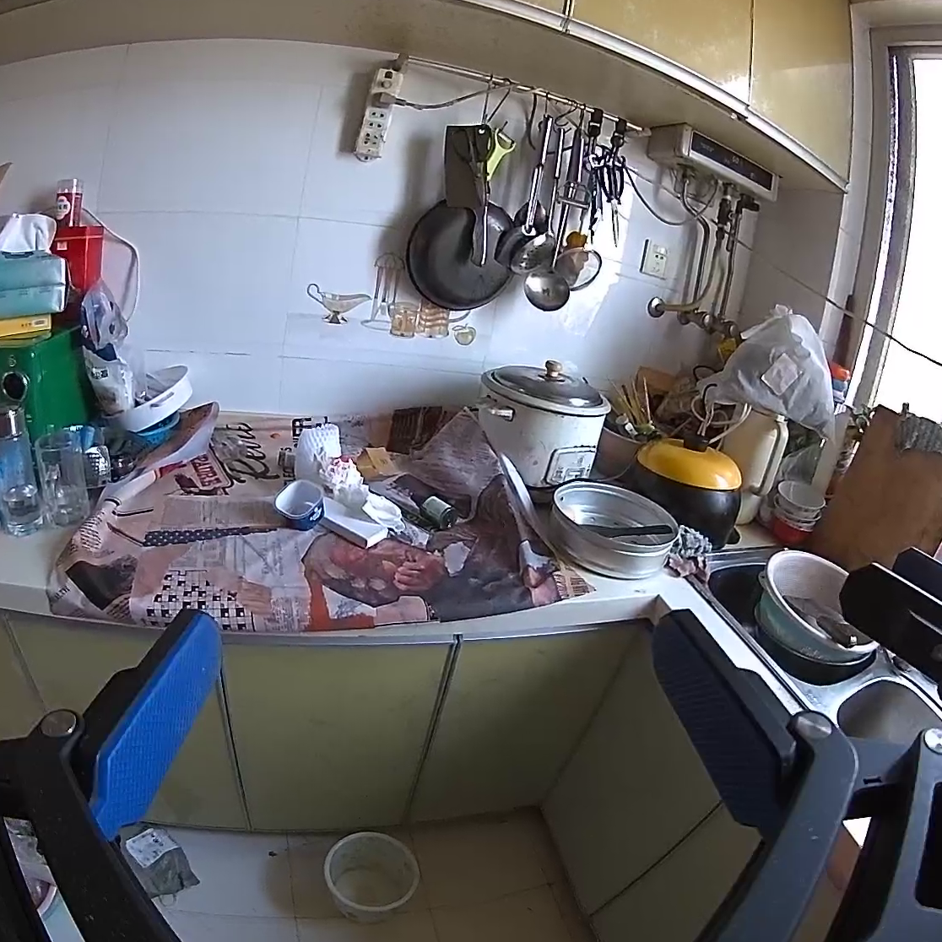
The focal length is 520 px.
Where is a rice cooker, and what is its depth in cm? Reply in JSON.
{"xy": [544, 429], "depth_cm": 88.1}
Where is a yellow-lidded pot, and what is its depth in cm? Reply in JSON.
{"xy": [689, 477], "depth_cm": 87.9}
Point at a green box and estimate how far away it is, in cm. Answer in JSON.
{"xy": [30, 383], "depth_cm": 61.0}
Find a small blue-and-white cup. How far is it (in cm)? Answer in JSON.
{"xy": [298, 505], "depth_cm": 75.5}
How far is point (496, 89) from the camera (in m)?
0.837
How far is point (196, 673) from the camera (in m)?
0.095
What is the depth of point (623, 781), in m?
0.779
